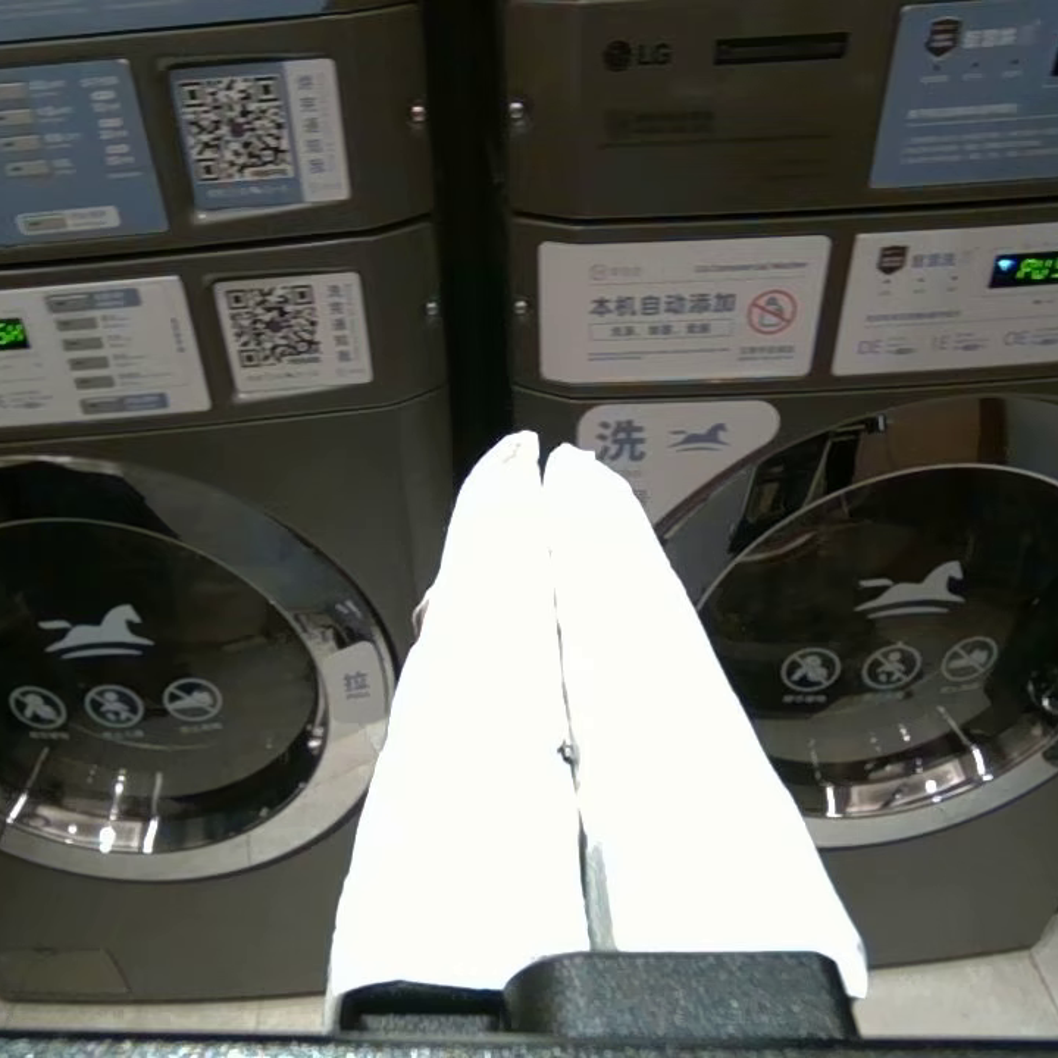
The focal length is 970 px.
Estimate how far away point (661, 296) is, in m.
0.668
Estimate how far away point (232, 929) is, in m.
1.147
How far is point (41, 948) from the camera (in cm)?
118.0
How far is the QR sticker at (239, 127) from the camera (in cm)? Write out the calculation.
Physical size ≈ 6.6 cm
Endpoints: (183, 132), (289, 124)
Size in pixels = √((289 - 183)² + (132 - 124)²) = 106 px
Distance from the camera = focal length · physical size / size in pixels = 970 · 6.6 / 106 = 60.4 cm
